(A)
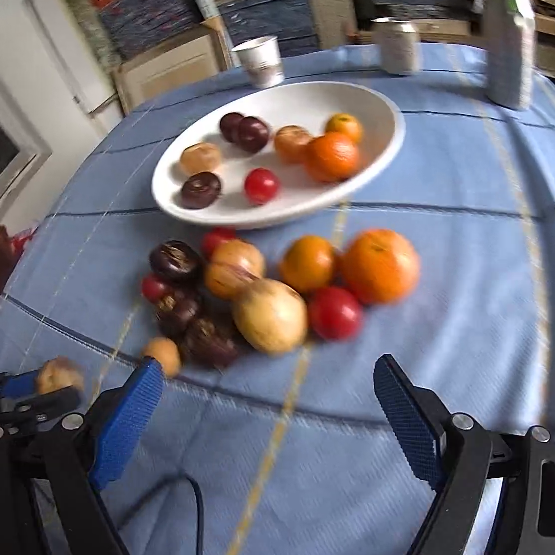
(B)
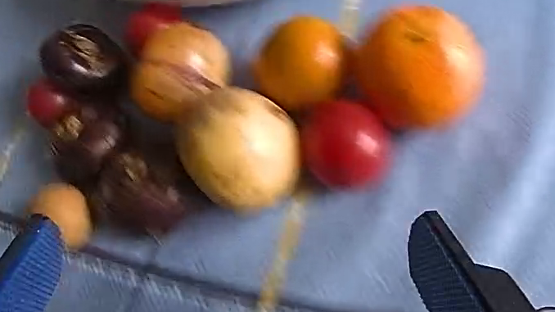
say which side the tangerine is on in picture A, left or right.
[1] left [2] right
[2] right
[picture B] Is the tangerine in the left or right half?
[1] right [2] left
[1] right
